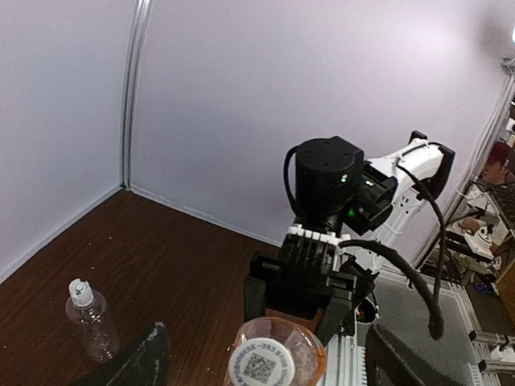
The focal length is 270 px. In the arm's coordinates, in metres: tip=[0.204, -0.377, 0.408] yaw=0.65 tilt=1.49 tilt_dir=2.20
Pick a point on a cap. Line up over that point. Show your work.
Cap: pixel (259, 366)
Where the gripper would land: (256, 365)
Error right in the picture ≈ 0.001 m
Error up in the picture ≈ 0.000 m
Picture right, in the arm's axes = (cos(yaw), sin(yaw)) = (cos(0.65), sin(0.65)) = (0.796, 0.605)
Picture up, in the arm's axes = (-sin(yaw), cos(yaw)) = (-0.605, 0.796)
Move = error right × picture right + error up × picture up = 0.001 × (0.796, 0.605) + 0.000 × (-0.605, 0.796) = (0.001, 0.001) m
Target = tip + move = (0.204, -0.377) + (0.001, 0.001) = (0.205, -0.376) m
Length of the move = √(0.001² + 0.001²) = 0.001 m
Lined up before moving (within 0.02 m)? 0.001 < 0.02, so yes
